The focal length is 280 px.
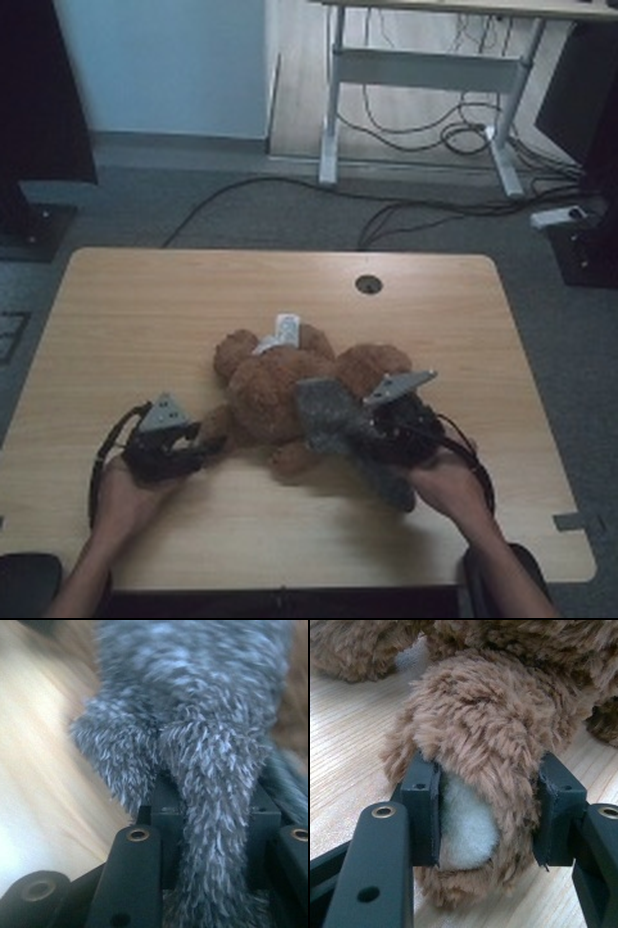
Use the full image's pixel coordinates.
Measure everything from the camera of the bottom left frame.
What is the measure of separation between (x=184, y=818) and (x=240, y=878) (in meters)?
0.022

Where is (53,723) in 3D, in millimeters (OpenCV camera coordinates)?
(-75, -38, 215)

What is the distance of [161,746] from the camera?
95 millimetres

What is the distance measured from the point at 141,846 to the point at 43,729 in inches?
6.80

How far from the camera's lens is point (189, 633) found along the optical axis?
9.5 cm

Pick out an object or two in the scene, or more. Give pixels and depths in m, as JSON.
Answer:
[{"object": "fabric", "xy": [195, 716], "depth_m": 0.087}]

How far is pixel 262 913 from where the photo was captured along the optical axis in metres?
0.075

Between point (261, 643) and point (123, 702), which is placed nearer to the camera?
point (261, 643)

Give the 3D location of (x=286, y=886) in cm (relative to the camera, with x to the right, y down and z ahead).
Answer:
(3.1, 2.6, 6.3)

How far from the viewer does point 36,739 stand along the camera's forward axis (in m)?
0.211

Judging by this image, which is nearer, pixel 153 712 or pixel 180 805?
pixel 180 805

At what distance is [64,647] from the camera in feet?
0.795

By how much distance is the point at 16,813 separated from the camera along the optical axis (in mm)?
191

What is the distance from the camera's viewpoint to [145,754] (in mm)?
107

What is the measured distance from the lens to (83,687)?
22.5 centimetres

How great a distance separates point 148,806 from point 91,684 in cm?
16.2

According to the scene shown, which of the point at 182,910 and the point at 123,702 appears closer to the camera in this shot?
the point at 182,910
